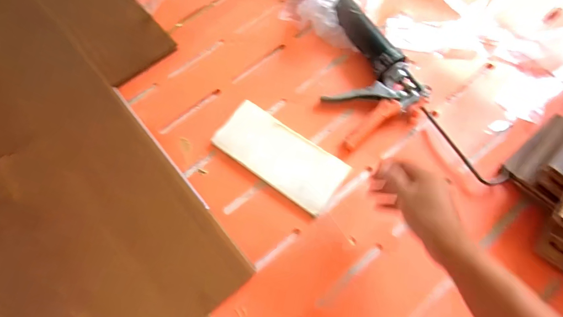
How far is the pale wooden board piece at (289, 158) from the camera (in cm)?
58.4
